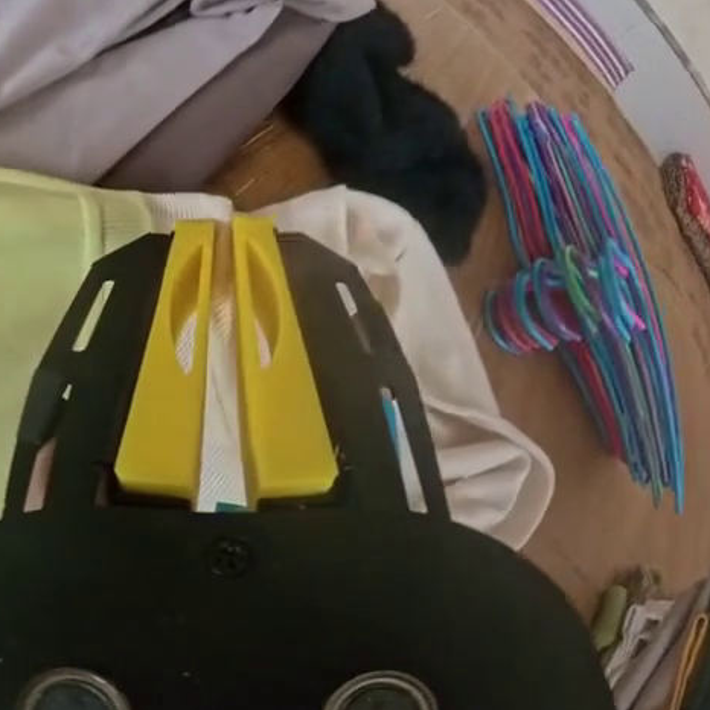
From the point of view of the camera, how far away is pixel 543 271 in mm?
388

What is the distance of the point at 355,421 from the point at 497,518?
32.2 cm

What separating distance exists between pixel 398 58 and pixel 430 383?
1.145 ft

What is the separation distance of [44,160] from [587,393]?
634 millimetres

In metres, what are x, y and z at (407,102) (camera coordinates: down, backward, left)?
(-0.232, -0.364, -0.062)

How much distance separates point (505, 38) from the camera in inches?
36.66

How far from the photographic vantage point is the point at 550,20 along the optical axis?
4.633 feet

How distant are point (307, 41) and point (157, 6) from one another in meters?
0.138

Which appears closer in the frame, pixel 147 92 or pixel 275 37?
pixel 147 92

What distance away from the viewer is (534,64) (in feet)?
3.259

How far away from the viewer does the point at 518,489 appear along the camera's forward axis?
0.357 metres

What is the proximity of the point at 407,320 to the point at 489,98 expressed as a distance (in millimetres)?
587

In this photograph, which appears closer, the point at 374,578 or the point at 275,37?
the point at 374,578

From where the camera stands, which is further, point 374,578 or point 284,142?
point 284,142

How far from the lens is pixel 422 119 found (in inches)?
14.01

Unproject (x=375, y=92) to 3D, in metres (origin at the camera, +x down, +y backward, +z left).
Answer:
(-0.232, -0.342, -0.030)

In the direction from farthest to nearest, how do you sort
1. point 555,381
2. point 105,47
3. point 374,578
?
1. point 555,381
2. point 105,47
3. point 374,578

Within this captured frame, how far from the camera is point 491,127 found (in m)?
0.586

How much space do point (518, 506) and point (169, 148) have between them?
1.275 ft

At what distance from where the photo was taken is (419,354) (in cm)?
33.6

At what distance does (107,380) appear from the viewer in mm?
68

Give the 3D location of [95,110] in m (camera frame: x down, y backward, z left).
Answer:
(-0.143, -0.192, 0.153)

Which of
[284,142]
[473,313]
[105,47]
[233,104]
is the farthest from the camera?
[473,313]
